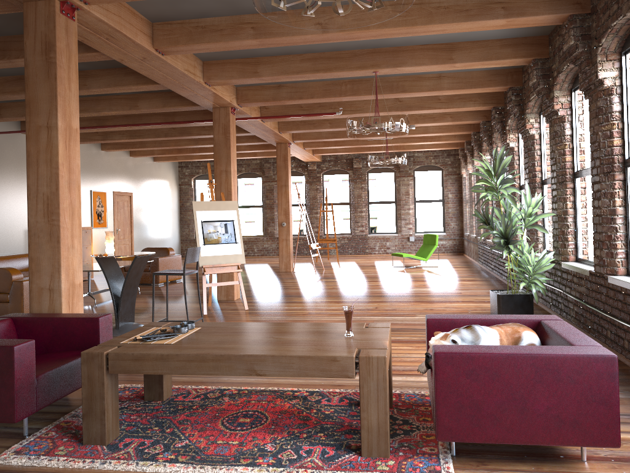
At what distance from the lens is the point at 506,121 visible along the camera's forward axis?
9.30 metres

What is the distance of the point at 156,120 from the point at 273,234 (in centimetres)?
817

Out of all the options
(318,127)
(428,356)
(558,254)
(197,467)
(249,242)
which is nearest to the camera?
(197,467)

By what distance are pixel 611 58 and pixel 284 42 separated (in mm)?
3119

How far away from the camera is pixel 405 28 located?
5.36m

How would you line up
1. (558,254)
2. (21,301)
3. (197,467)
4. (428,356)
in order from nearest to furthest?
1. (197,467)
2. (428,356)
3. (558,254)
4. (21,301)

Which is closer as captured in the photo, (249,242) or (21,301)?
(21,301)

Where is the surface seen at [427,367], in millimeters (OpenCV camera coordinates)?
(657, 913, 3191)

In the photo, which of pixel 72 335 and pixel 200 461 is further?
pixel 72 335

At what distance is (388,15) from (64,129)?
9.46 feet

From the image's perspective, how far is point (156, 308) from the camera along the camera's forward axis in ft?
26.4

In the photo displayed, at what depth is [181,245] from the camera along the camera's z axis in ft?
60.8

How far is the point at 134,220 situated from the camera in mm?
15408

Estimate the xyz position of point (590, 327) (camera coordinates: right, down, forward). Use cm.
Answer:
(276, 117, 545)

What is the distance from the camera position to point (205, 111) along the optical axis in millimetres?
10283

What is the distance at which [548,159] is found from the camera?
7.58m

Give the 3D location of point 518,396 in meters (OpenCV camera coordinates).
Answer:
(0.99, 0.91, 2.66)

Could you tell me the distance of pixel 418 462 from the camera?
110 inches

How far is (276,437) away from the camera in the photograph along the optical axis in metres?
3.16

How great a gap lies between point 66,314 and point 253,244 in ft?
45.8

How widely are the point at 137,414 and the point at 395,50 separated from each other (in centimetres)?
512

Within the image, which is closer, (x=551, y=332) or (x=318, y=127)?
(x=551, y=332)

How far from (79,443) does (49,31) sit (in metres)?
3.11
